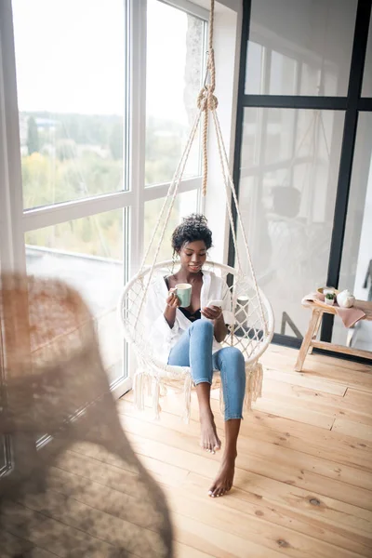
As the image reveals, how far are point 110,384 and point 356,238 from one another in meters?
2.61

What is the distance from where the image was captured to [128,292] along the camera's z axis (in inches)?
81.4

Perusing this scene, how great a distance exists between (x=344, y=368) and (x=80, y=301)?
2.63 meters

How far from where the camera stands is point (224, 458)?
5.70ft

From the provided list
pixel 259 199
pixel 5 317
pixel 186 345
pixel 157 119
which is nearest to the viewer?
pixel 5 317

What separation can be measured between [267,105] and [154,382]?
1697 mm

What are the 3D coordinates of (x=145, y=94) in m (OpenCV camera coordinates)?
(-0.17, -0.77, 2.13)

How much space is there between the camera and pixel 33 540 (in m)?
0.22

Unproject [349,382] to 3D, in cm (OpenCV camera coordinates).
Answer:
(81, 52, 254)

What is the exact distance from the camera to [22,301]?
23 cm

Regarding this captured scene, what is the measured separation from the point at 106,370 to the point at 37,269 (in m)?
0.06

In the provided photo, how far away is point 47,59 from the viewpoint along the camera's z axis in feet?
4.85

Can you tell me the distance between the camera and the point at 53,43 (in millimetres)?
1479

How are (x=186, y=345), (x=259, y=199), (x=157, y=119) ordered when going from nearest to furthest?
(x=186, y=345)
(x=157, y=119)
(x=259, y=199)

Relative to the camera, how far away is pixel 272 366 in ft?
8.77

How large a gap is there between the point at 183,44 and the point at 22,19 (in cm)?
135

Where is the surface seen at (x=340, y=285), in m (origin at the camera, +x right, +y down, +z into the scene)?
(0.84, 0.03, 2.77)

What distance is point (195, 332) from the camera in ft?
5.94

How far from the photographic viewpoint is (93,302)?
0.89 feet

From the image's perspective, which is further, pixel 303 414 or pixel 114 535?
pixel 303 414

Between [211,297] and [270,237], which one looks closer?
[211,297]

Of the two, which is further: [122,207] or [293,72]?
[293,72]

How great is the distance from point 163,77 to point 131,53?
35cm
